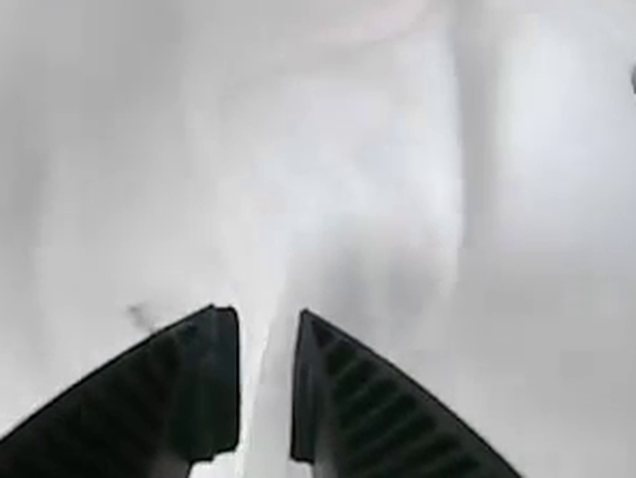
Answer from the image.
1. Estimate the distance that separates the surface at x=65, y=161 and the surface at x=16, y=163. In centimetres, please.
1.0
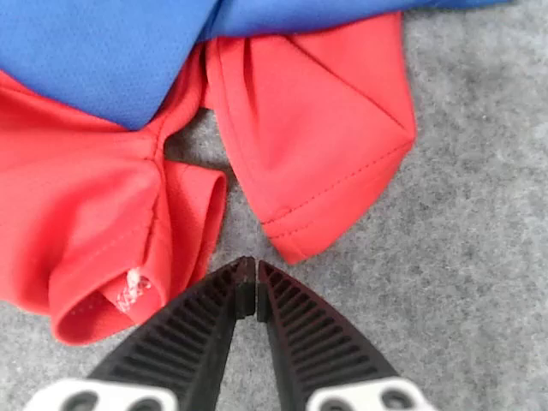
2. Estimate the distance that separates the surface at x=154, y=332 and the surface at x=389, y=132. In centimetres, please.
10.0
